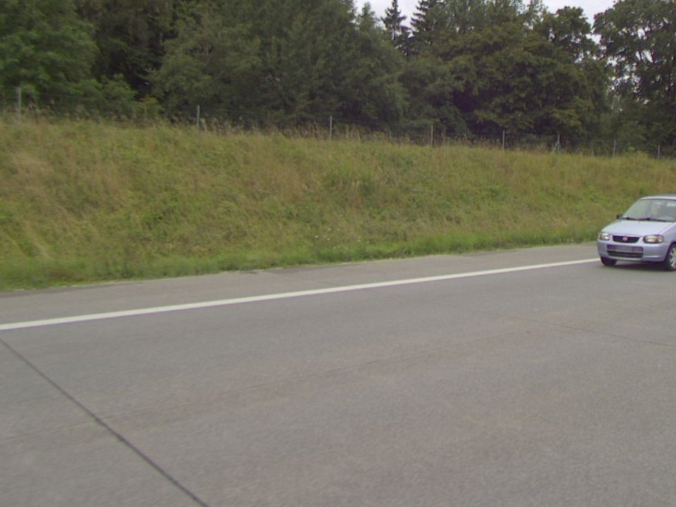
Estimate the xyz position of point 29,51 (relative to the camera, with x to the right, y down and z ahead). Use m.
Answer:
(-11.12, -7.07, 25.29)

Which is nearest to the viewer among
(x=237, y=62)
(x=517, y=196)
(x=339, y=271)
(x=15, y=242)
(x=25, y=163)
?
(x=339, y=271)

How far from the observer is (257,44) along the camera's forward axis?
31181 millimetres

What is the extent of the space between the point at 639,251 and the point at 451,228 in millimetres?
8612

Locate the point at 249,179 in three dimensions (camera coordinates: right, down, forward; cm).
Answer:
(-255, -209, 2013)

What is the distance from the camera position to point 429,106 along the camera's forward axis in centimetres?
3718

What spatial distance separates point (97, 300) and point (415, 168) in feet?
54.8

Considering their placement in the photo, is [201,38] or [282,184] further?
[201,38]

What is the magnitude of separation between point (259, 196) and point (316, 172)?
8.75 feet

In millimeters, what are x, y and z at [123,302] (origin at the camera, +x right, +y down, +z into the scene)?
(-2790, 601, 9351)

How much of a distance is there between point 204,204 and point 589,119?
30372 mm

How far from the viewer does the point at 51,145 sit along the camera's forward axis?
59.4ft

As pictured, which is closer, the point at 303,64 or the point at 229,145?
the point at 229,145

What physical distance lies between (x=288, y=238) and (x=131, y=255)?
16.9 feet

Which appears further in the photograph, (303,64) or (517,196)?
(303,64)

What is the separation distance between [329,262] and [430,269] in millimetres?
2673

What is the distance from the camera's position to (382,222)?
20.1 metres

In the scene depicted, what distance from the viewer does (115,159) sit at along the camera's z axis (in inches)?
731

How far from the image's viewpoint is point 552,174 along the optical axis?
28922 millimetres

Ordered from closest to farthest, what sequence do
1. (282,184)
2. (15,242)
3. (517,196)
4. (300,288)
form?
(300,288)
(15,242)
(282,184)
(517,196)

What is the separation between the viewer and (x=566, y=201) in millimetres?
26882

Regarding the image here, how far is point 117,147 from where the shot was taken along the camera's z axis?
19081 millimetres

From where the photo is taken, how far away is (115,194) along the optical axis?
56.8 ft
